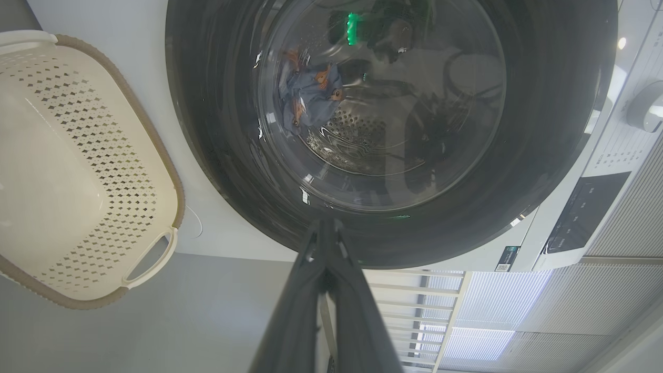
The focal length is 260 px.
i need the depth for the point at <143, 64>
about 31.9 centimeters
Camera-wise, the point at <81, 248> or the point at <213, 27>, which is closer?
the point at <213, 27>
Could you estimate how far the point at <134, 268> is from the camera?
about 35.6 centimeters
How much distance separates the camera from the point at <179, 321>?
about 56.9 centimeters
Who's farther from the camera here, the point at <195, 22> or the point at <202, 198>?
the point at <202, 198>
How far off is the point at <81, 248> from the point at <213, 27>?
about 38.9 centimeters
